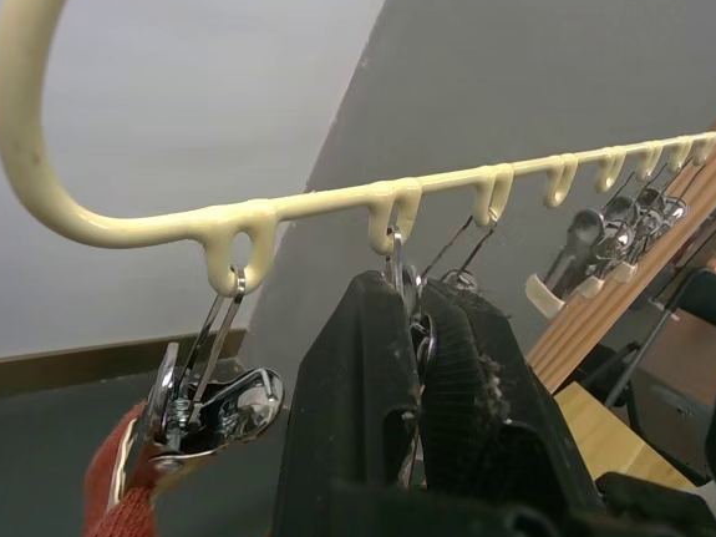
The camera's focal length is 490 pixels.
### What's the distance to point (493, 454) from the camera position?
0.063 metres

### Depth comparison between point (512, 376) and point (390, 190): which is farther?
Point (390, 190)

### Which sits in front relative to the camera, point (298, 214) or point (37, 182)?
Point (37, 182)

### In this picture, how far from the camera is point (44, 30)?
0.065 metres

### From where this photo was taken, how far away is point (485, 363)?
0.070 metres

